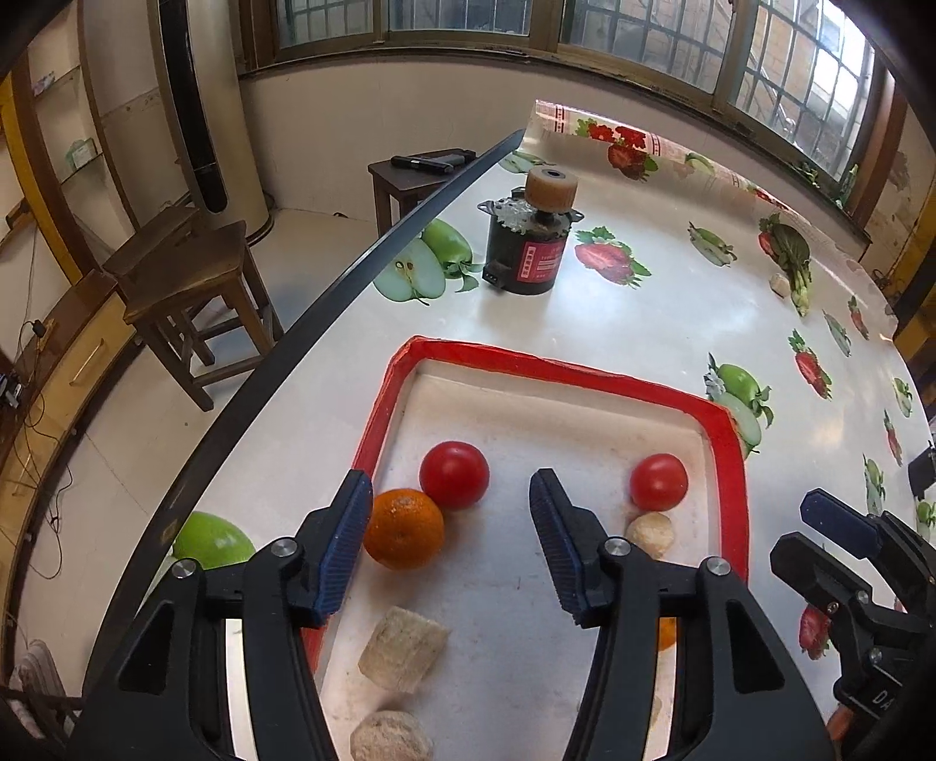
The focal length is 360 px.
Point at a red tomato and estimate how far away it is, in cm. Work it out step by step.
Pixel: (453, 471)
Edge pixels: (419, 474), (489, 474)
Size in pixels = 489 - 419 = 70 px
Real size ≈ 3.1 cm
Distance = focal length × real size / size in pixels = 360 × 3.1 / 70 = 15.9 cm
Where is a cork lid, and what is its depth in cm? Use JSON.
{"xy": [550, 188], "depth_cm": 19.5}
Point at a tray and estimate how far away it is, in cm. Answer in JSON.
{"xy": [502, 693], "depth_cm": 11.8}
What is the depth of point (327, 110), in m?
1.16
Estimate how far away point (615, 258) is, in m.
0.30
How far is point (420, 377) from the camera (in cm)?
20.8
